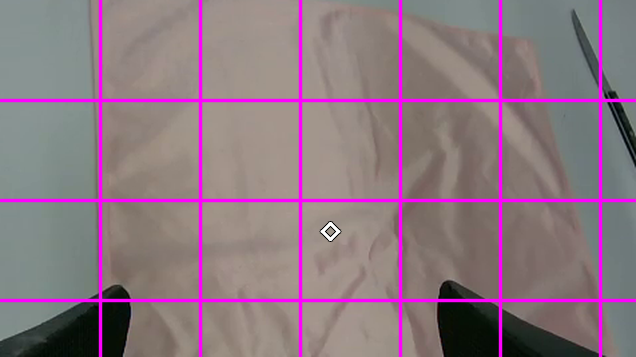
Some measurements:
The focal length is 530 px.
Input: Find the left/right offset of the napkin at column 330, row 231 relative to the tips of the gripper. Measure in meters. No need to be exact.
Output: right: 0.04 metres
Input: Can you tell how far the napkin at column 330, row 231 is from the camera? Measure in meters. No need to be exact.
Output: 0.44 metres
